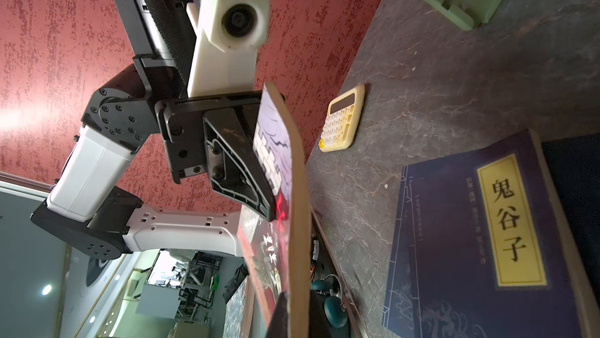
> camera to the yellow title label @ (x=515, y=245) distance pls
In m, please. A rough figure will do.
Approximately 0.16 meters.
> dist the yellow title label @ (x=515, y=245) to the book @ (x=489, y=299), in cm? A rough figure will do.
Approximately 4 centimeters.
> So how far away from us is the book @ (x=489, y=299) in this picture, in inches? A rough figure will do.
Approximately 7 inches.
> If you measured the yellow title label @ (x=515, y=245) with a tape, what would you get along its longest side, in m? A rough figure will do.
Approximately 0.09 meters.
